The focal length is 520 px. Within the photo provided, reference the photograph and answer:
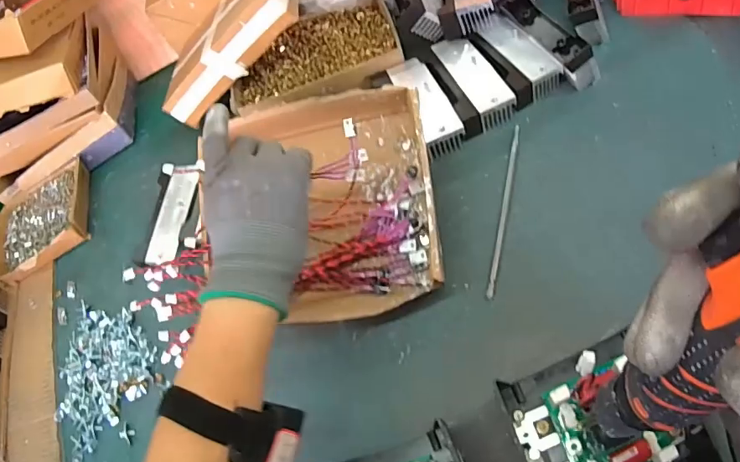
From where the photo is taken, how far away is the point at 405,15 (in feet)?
1.808

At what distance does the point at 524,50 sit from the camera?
528 mm

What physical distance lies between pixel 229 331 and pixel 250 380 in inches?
1.31

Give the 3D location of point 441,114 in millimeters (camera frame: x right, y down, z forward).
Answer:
(73, -119, 515)

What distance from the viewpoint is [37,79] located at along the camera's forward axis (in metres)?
0.550

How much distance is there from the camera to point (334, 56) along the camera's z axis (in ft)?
1.973

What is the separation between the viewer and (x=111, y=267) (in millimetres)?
606

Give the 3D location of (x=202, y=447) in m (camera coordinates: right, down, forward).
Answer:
(-0.094, 0.122, 0.262)

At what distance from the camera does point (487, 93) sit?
0.518 m

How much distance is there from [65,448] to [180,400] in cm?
34.5

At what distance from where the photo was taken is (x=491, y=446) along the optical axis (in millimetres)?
386

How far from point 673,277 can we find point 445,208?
14.32 inches

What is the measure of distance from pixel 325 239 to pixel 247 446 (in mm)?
236

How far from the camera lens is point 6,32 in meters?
0.493

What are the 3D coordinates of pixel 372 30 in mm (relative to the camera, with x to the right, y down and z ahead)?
(3, -257, 631)

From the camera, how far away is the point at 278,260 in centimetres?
34.2

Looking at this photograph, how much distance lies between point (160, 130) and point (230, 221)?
43.4 centimetres
